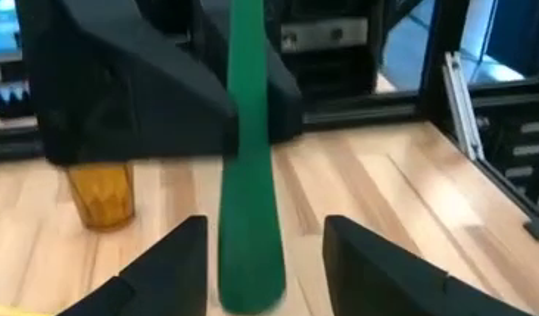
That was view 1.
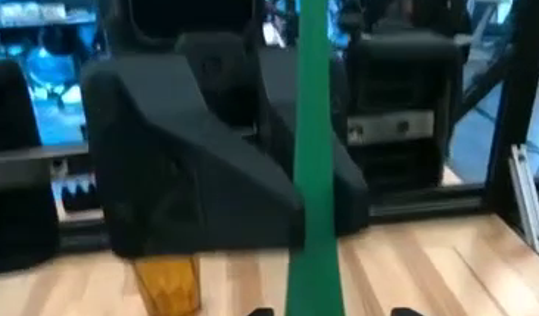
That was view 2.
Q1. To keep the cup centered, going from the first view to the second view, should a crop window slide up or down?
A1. down

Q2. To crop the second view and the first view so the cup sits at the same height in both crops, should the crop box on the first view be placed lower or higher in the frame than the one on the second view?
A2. higher

